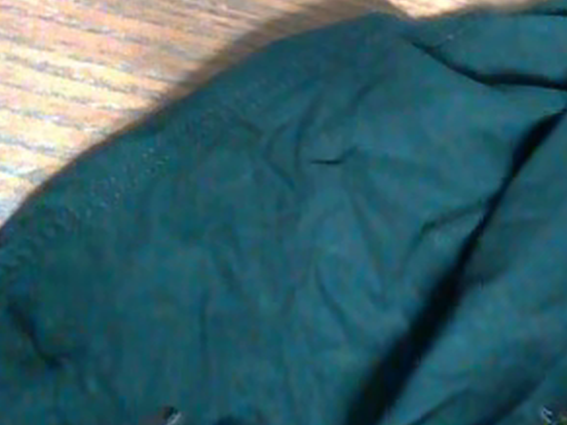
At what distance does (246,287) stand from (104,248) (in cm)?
6.2

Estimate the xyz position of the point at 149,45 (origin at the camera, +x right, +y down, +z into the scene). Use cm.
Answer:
(-5.6, -7.1, 28.0)

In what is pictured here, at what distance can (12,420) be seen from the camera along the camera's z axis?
0.851 ft

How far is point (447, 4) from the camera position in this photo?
308 mm

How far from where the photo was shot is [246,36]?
0.946 ft

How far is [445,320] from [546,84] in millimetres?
135

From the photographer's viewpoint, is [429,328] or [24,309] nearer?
[24,309]

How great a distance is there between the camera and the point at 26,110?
0.271m

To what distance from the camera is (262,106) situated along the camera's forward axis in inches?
11.30

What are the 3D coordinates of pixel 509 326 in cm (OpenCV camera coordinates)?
(11.1, 5.6, 29.8)

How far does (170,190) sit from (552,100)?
194mm

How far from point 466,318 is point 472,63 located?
0.413 feet

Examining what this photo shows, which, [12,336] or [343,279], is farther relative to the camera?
[343,279]

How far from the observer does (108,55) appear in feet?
0.908

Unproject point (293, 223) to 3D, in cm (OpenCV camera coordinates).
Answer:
(0.5, 0.5, 29.0)

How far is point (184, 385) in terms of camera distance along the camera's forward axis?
0.915ft

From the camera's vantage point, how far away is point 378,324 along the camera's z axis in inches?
11.70

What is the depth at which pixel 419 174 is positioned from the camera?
0.985 ft

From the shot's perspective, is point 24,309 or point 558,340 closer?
point 24,309

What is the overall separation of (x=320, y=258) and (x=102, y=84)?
0.392 feet

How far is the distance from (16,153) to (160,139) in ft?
0.185
